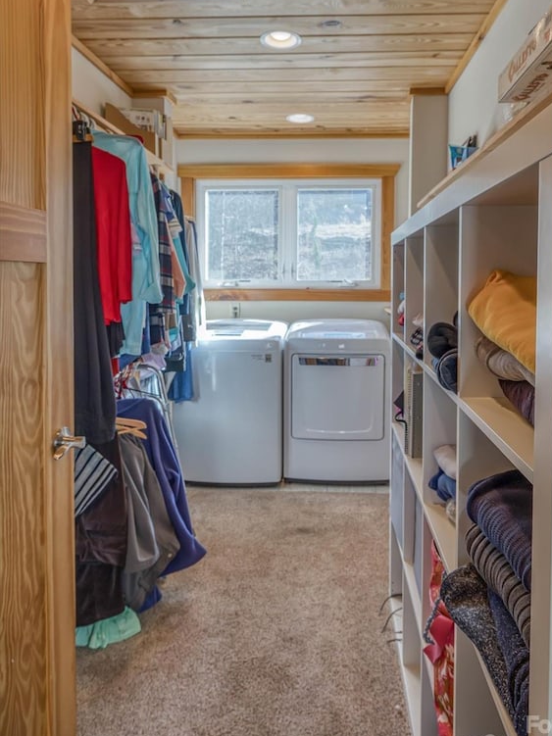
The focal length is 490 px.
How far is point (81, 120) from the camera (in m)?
1.577
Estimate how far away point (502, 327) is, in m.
0.772
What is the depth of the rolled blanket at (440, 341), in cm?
112.6
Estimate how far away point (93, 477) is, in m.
1.679
